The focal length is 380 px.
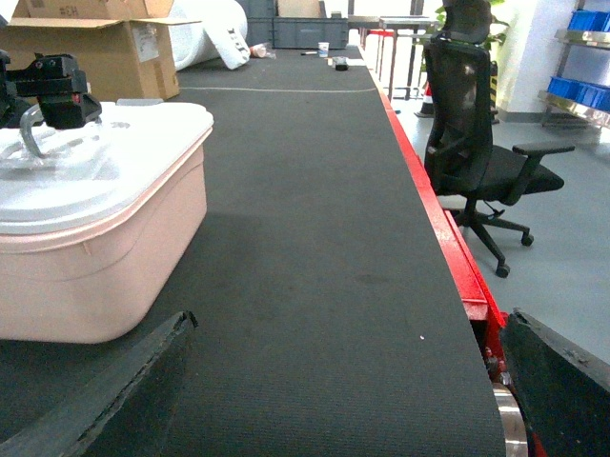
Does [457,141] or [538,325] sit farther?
[457,141]

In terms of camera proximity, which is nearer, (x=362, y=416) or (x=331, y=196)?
(x=362, y=416)

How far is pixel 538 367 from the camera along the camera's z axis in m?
0.09

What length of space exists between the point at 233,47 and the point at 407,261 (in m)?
1.71

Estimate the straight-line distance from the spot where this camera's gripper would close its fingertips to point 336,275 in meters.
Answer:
0.37

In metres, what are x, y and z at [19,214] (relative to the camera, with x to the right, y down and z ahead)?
(-0.205, -0.016, 0.268)

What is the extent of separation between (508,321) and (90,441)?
0.322 ft

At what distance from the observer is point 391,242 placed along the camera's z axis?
1.774ft

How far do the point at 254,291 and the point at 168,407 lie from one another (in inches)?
13.98

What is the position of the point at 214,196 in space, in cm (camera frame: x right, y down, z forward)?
(-16.7, -7.0, 66.4)

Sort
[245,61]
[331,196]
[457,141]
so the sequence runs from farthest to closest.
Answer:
1. [245,61]
2. [457,141]
3. [331,196]

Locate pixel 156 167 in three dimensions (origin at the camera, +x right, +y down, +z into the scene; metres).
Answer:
(-0.143, -0.065, 0.352)

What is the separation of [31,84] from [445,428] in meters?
0.46

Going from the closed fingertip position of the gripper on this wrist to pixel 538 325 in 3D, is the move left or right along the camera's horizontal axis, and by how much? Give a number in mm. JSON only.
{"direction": "right", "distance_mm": 44}

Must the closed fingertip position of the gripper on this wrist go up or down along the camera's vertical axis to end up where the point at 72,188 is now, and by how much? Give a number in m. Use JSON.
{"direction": "up", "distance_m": 0.061}

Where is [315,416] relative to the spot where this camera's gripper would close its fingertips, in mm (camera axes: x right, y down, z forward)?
(-6, 128, 219)

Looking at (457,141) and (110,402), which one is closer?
(110,402)

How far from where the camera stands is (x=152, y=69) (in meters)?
1.19

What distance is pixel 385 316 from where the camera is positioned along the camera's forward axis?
16.20 inches

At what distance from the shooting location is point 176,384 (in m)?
0.09

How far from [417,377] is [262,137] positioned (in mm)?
745

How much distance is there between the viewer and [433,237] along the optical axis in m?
0.55

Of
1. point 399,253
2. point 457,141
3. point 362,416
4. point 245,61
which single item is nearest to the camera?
point 362,416

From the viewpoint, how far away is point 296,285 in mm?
455

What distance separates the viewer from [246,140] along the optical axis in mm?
931

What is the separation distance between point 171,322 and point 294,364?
0.28 metres

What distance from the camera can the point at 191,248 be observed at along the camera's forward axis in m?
0.52
